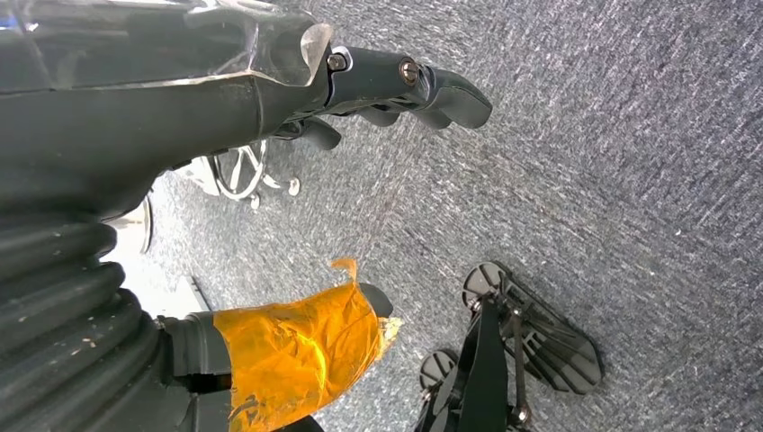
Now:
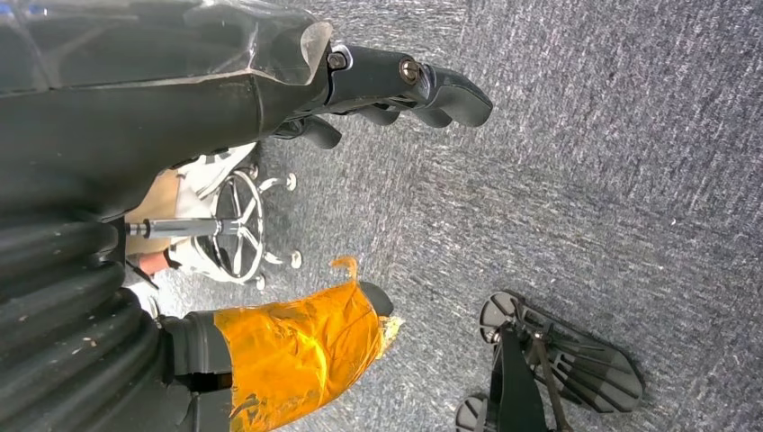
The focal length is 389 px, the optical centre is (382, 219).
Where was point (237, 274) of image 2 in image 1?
[233, 190]
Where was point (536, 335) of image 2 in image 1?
[515, 311]
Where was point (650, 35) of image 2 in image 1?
[718, 30]
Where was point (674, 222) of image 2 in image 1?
[678, 233]
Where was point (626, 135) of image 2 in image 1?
[658, 134]
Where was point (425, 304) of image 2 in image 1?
[414, 257]
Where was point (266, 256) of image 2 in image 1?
[265, 177]
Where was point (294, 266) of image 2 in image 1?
[291, 193]
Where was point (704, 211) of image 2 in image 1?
[711, 228]
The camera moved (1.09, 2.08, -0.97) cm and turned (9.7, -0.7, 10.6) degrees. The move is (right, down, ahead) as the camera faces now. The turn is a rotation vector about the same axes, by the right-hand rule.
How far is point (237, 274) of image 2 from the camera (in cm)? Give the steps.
In image 1: (233, 190)
Lens distortion: small
Corrected for the turn = (233, 190) rotated by (-9.7, 0.7, -10.6) degrees = (241, 283)
Parallax in y = 283 - 274 = 9 px, too small to triangulate
Depth ≈ 105.1 cm
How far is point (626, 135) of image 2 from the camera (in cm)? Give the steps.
In image 1: (658, 134)
Lens distortion: small
Corrected for the turn = (658, 134) rotated by (-9.7, 0.7, -10.6) degrees = (642, 152)
Parallax in y = 152 - 135 = 17 px
Pixels from centre = 152 - 219 = -67 px
Depth = (focal length × move down - pixels from centre × move ahead) / parallax = (389 × 2.08 - (-67) × (-0.97)) / 17 = (809.12 - 64.99) / 17 = 744.13 / 17 = 43.8 cm
